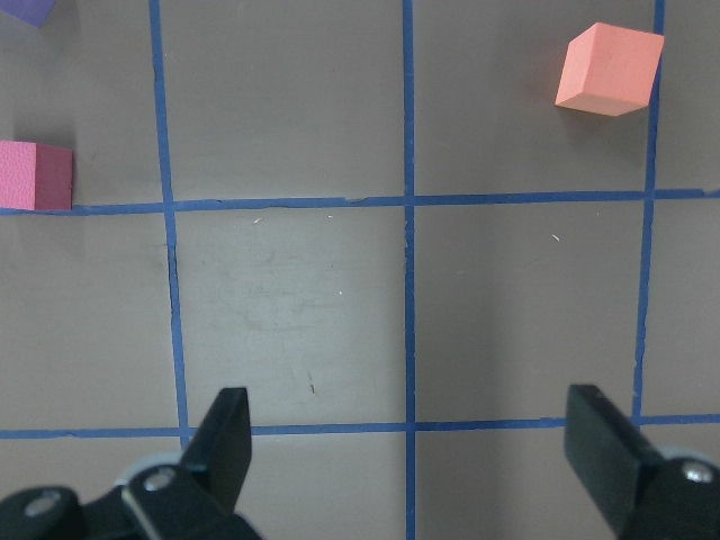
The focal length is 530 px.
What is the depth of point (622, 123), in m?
0.516
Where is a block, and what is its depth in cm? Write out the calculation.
Location: (611, 61)
Opposite edges: (565, 60), (652, 80)
Apparent size = √((652 − 565)² + (80 − 60)²) = 89 px
True size ≈ 8.1 cm
Distance = focal length × true size ÷ apparent size = 530 × 8.1 ÷ 89 = 48.2 cm
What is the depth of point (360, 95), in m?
0.510
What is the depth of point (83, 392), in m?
0.550
